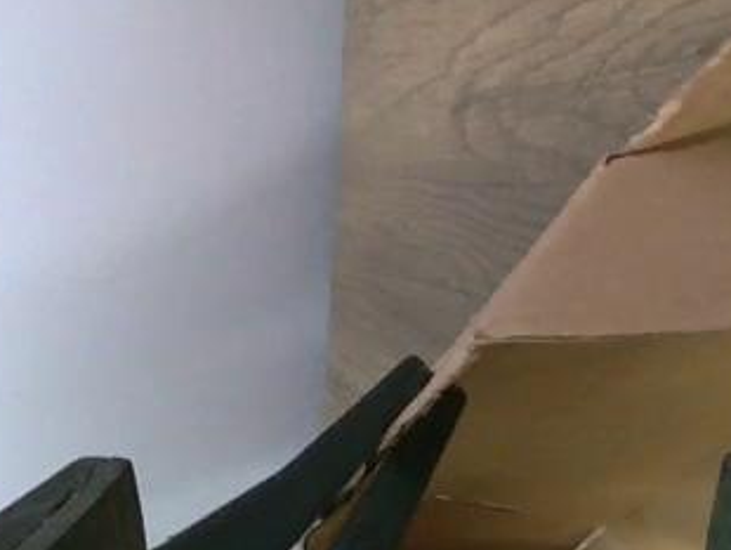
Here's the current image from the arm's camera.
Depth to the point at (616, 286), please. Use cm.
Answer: 12.0 centimetres
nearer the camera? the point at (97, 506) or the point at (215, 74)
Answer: the point at (97, 506)
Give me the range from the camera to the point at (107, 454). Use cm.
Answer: 74.0 centimetres
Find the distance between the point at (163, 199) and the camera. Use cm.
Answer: 72.6 centimetres
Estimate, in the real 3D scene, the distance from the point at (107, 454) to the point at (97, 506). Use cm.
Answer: 68.7 centimetres
